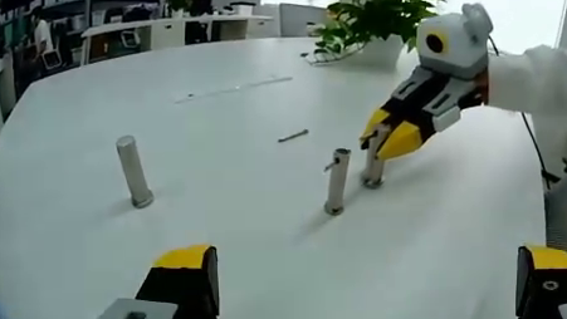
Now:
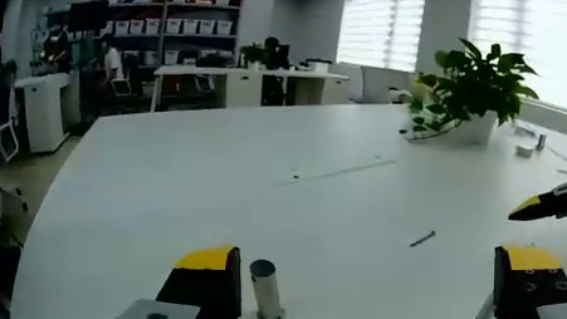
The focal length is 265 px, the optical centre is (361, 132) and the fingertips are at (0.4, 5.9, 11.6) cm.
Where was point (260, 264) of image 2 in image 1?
[125, 138]
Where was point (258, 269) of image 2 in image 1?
[121, 142]
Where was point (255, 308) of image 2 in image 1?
[128, 194]
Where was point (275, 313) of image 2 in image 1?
[143, 193]
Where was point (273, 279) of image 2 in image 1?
[133, 150]
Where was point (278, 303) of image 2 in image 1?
[144, 181]
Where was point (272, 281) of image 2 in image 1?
[132, 152]
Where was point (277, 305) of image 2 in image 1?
[143, 183]
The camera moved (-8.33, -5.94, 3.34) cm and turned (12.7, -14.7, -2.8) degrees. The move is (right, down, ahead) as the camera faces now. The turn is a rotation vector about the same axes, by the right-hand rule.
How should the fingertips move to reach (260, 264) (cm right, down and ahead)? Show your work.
Same point in image 1: (125, 138)
Lens distortion: too large to triangulate
Estimated depth ~ 16.7 cm
Right of the camera ~ -7.4 cm
Down from the camera ~ 9.7 cm
Offset = (right, down, depth) - fingertips = (-7.4, 9.7, 16.7) - (0.4, 5.9, 11.6) = (-7.8, 3.8, 5.1) cm
Would the fingertips close on that exact spot? no
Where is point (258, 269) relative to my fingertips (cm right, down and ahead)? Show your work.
Same point in image 1: (121, 142)
Lens distortion: too large to triangulate
Estimated depth ~ 16.2 cm
Right of the camera ~ -7.5 cm
Down from the camera ~ 9.9 cm
Offset = (right, down, depth) - fingertips = (-7.5, 9.9, 16.2) - (0.4, 5.9, 11.6) = (-7.9, 4.0, 4.6) cm
Would the fingertips close on that exact spot? no
